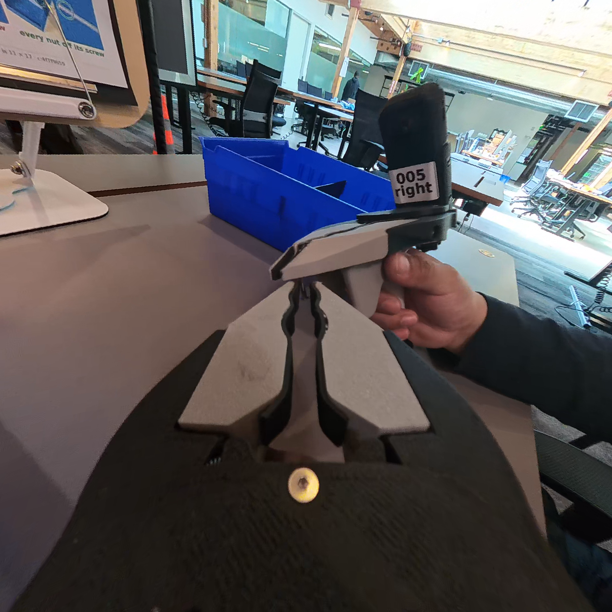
[INFO] Euclidean distance the stand near (49, 199) to the blue bin near (281, 199): 29.0 cm
[INFO] the spot at (560, 262) ↔ the table near (132, 298) distance: 470.6 cm
[INFO] depth of the table near (132, 298): 24.0 cm
[INFO] estimated depth of the stand near (49, 199): 32.1 cm
[INFO] sensor-to-spot at (560, 262) distance: 335.5 cm
[INFO] estimated depth of the spot at (517, 50): 494.1 cm
[INFO] spatial distance the spot at (463, 192) to the spot at (517, 50): 637.6 cm
